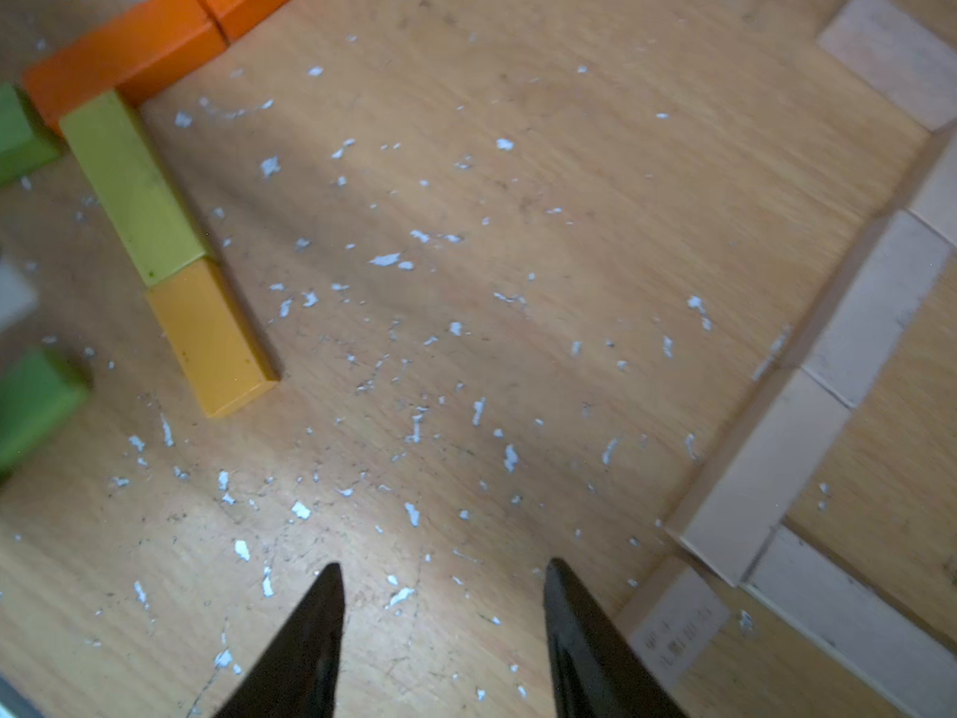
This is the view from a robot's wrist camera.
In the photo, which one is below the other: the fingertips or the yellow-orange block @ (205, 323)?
the fingertips
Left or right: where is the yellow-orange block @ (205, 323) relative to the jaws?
left
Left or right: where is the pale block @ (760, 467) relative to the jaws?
right
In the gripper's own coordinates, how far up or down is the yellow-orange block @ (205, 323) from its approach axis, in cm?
2.0 up
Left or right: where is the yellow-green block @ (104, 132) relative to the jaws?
left
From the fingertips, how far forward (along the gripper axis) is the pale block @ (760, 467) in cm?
7.3
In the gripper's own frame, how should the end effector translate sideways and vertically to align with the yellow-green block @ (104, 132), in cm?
15.4 left, 8.9 up
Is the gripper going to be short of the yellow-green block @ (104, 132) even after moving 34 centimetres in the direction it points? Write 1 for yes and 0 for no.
0
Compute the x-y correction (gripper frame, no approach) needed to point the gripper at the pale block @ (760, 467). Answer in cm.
13.9 right, 3.0 down
